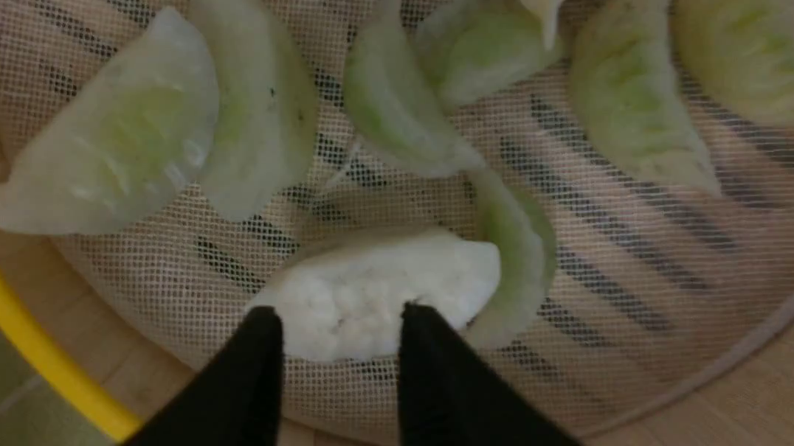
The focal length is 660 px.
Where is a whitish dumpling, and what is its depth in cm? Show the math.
Position in the image: (628, 105)
Edge pixels: (571, 104), (677, 81)
Apparent size = sqrt((677 - 571)^2 + (104 - 81)^2) = 108 px
Physical size ≈ 2.5 cm
Depth = focal length * physical size / apparent size = 660 * 2.5 / 108 = 15.3 cm
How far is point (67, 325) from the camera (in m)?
0.133
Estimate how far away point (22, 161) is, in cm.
13.8
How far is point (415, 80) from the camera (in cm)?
14.8
